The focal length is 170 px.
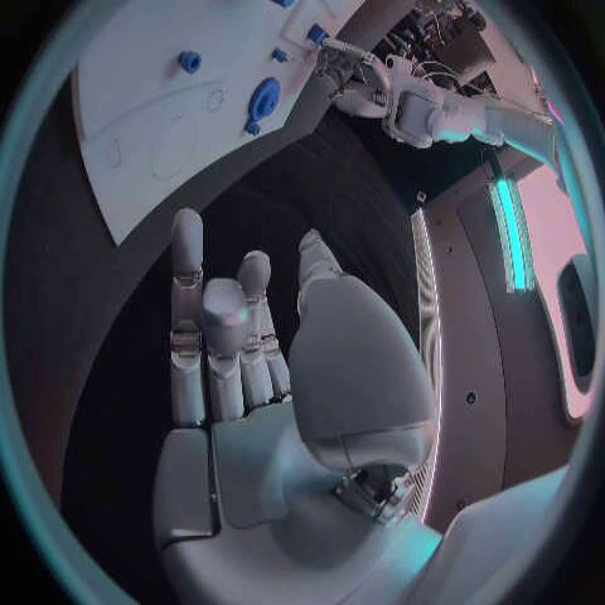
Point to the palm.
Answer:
(252, 443)

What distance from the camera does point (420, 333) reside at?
194.6 centimetres

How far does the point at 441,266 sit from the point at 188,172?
2955 millimetres

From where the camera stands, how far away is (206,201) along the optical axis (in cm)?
27.7

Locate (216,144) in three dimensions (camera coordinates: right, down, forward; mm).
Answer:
(-113, -176, 181)

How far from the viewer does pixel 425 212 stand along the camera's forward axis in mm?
2710

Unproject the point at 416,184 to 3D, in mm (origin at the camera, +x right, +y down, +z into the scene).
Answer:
(2343, -1860, 2563)

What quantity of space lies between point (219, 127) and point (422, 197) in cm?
398.4

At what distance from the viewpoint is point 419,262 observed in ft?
8.069

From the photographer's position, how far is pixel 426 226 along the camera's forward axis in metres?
2.568

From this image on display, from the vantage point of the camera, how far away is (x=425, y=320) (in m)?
1.955

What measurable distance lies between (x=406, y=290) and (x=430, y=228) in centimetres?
148.6

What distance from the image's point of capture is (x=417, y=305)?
7.136ft

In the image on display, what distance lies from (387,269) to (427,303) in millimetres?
984

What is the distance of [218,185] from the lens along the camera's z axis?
29.1 cm
